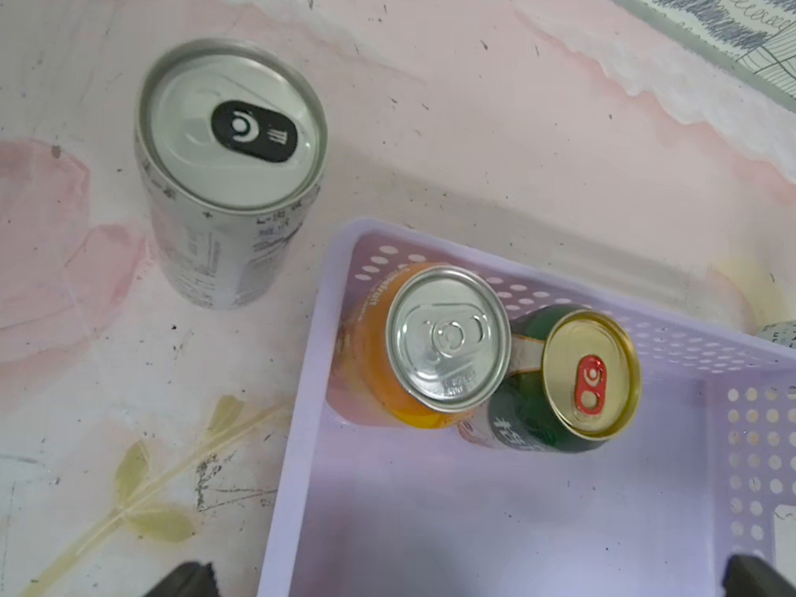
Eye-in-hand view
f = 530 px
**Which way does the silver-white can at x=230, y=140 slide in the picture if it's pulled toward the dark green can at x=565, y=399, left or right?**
right

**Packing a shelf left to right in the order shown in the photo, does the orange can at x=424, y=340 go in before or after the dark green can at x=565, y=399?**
before

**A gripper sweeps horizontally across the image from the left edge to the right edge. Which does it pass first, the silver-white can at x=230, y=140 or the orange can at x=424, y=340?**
the silver-white can

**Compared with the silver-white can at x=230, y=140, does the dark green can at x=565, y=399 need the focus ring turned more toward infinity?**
yes

